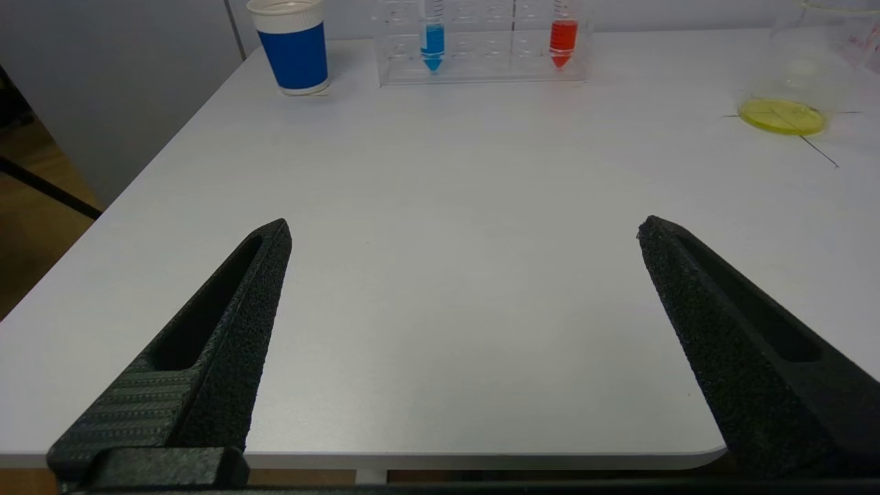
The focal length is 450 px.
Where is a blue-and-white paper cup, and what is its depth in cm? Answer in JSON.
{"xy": [298, 29], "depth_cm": 45.1}
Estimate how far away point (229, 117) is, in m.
0.469
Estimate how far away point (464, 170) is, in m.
0.377
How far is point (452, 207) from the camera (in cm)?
33.9
